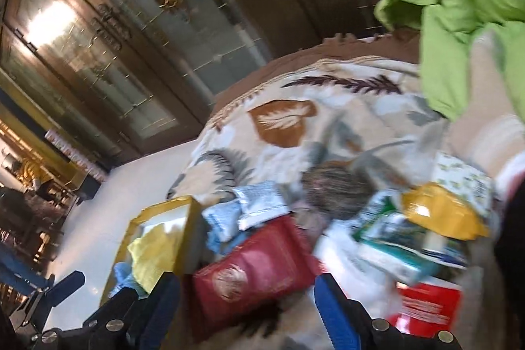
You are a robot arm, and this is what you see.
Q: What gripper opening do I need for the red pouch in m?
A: 0.064m, roughly.
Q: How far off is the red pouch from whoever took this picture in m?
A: 0.233m, roughly.
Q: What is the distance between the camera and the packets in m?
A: Approximately 0.165m.
